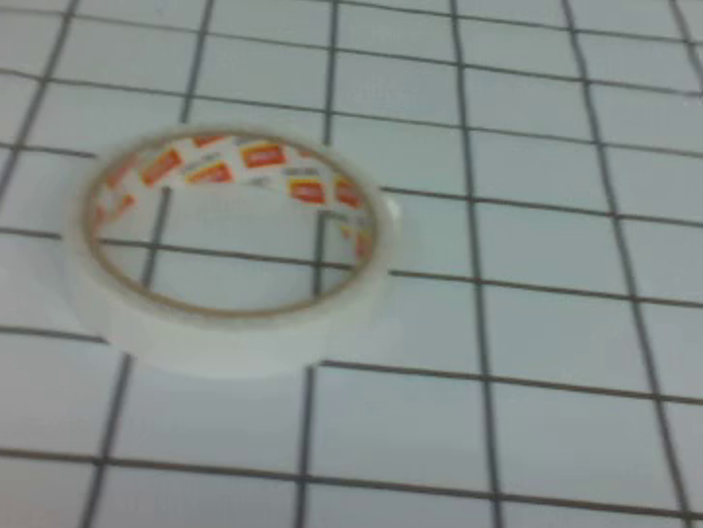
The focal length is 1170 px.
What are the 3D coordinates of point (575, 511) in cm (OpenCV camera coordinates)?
(6.2, 6.8, 32.6)

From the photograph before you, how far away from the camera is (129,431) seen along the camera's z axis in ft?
1.04

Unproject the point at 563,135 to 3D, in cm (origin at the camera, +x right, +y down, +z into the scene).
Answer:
(8.3, -5.1, 46.0)

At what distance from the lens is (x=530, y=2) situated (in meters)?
0.54

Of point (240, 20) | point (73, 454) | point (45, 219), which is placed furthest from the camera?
point (240, 20)

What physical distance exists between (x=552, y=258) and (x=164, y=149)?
137 mm

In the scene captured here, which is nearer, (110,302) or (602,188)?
(110,302)

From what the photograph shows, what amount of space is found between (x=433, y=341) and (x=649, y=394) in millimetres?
68

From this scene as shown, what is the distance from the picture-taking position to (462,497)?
0.32 meters

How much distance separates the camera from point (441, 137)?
447 mm

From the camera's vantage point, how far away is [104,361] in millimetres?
334

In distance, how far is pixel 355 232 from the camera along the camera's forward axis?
386 millimetres

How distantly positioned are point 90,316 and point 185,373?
33 millimetres

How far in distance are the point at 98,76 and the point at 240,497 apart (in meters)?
0.19

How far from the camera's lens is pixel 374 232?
37.0 centimetres

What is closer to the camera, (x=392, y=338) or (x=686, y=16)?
(x=392, y=338)

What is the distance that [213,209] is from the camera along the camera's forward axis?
39.0 cm

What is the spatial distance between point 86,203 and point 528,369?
0.14m

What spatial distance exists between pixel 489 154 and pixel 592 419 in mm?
128

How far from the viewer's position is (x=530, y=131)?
45.9cm

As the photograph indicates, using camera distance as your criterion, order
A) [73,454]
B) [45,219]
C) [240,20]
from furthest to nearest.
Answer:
[240,20] > [45,219] > [73,454]

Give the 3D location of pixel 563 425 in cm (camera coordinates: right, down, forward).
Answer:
(6.3, 4.8, 34.9)
